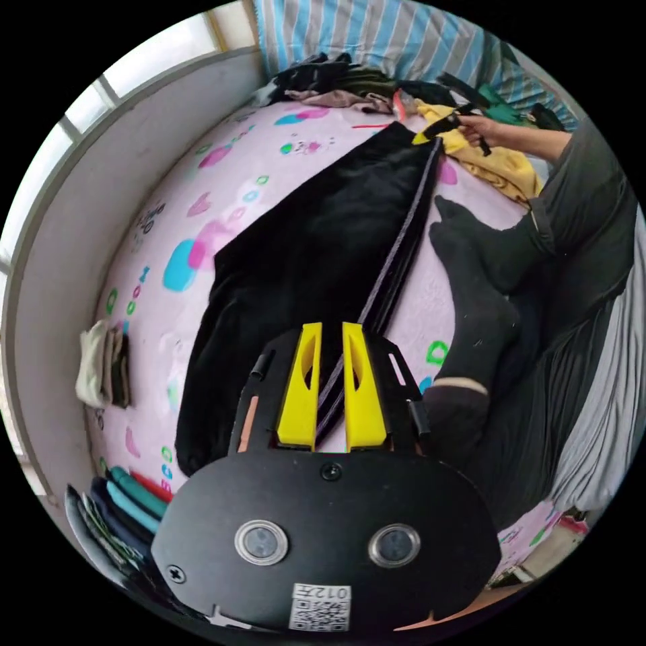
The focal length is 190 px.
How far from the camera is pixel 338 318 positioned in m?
0.288

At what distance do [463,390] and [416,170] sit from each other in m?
0.488

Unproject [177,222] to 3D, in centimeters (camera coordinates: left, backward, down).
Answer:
(43.3, -40.0, -30.5)

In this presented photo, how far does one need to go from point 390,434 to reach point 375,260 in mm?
296

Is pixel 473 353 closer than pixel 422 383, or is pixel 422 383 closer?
pixel 473 353

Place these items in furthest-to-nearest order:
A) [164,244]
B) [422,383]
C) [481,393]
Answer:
1. [164,244]
2. [422,383]
3. [481,393]

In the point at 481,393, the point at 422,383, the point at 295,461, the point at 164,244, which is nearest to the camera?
the point at 295,461

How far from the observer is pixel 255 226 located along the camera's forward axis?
1.059 feet

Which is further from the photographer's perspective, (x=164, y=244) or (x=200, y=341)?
(x=164, y=244)

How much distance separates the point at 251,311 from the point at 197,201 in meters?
0.434

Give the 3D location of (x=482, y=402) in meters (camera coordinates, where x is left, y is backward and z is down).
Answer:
(-0.205, -0.186, 0.098)

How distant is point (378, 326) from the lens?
0.295 metres

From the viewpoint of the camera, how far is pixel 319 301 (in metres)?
0.297

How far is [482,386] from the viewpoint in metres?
0.196

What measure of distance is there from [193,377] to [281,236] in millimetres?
305

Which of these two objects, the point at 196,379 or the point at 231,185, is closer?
the point at 196,379

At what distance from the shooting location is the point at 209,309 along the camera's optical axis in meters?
0.316

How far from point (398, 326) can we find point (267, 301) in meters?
0.221

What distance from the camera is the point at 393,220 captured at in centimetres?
31.7

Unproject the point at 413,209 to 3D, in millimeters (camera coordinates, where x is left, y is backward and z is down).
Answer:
(-179, -321, -241)

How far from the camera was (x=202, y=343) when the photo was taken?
1.008ft

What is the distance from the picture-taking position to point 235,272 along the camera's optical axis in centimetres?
32.5

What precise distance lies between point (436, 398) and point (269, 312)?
28.3 centimetres
